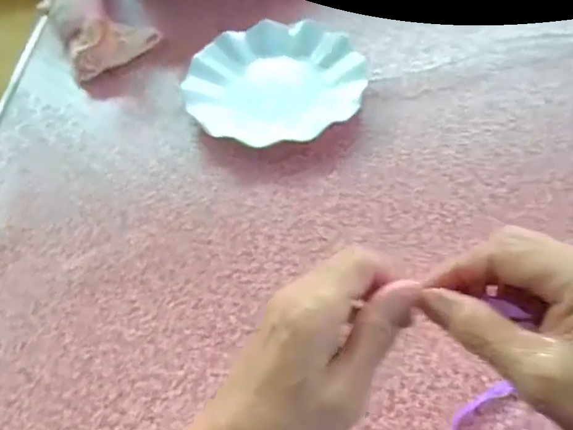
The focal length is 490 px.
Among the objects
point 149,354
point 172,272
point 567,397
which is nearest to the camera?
point 567,397

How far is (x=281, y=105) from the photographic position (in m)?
0.49

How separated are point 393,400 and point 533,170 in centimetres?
24.9

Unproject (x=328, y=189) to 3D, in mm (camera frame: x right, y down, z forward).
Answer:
(38, -23, 443)

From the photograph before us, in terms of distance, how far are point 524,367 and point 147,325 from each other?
0.28 meters

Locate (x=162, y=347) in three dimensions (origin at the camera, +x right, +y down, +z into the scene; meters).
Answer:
(-0.094, 0.101, 0.372)

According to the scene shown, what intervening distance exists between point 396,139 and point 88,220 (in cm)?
29.8

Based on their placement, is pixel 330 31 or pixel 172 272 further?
pixel 330 31

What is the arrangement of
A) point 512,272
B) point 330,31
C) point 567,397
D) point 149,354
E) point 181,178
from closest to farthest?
point 567,397
point 512,272
point 149,354
point 181,178
point 330,31

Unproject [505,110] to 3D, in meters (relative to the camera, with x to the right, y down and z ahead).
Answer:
(0.215, -0.103, 0.482)

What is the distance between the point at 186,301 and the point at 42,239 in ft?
0.50

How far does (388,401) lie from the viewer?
0.34m

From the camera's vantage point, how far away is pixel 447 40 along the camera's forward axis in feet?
1.84

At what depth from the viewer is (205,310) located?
0.39 metres

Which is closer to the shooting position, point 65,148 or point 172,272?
point 172,272

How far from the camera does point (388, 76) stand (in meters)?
0.51

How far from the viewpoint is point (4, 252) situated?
1.408 ft

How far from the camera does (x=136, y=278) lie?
1.333 feet

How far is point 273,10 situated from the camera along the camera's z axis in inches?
24.25

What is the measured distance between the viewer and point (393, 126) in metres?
0.48

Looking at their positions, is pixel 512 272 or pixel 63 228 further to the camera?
pixel 63 228

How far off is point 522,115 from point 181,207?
339mm

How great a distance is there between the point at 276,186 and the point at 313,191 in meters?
0.03
